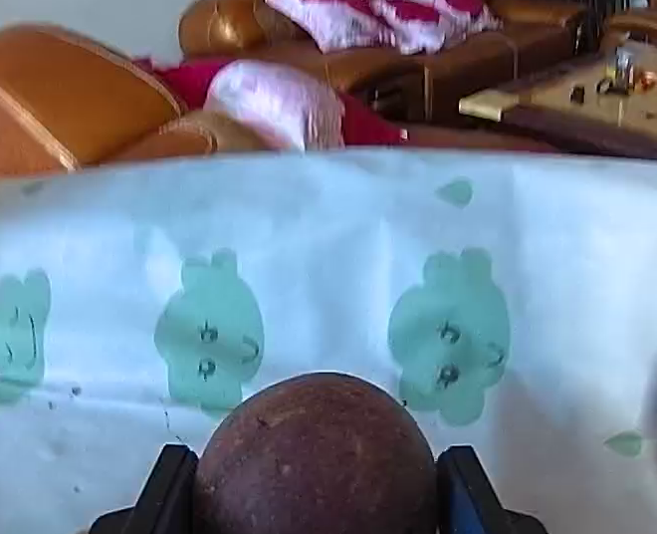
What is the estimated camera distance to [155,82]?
3.604ft

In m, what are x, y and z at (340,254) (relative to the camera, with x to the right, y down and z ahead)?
(0.005, -0.005, 0.227)

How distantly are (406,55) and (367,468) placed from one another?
227.9cm

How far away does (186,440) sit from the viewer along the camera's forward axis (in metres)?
0.212

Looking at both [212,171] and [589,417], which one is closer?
[589,417]

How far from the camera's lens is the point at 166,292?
239 mm

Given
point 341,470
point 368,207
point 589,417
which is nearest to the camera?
point 341,470

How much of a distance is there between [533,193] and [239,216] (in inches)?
4.50

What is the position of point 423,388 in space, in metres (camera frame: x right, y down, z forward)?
(0.034, 0.043, 0.215)

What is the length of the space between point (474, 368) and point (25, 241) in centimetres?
20.3

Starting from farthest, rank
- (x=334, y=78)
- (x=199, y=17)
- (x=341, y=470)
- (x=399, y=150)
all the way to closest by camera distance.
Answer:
(x=199, y=17), (x=334, y=78), (x=399, y=150), (x=341, y=470)

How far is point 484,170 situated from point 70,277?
17.7 cm

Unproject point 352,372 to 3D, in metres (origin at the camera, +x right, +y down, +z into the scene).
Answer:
(0.009, 0.039, 0.223)

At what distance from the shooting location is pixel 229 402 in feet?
0.735

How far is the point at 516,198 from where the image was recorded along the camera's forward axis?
22.1 cm

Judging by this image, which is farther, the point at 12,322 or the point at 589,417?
the point at 12,322

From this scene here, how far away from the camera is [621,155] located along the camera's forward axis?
4.269 feet

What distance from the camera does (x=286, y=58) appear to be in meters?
2.067

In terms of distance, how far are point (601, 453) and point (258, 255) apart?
145mm

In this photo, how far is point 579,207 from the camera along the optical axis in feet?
0.698

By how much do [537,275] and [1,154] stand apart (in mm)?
1171

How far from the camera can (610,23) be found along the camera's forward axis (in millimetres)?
2975

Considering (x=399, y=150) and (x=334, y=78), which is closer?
(x=399, y=150)
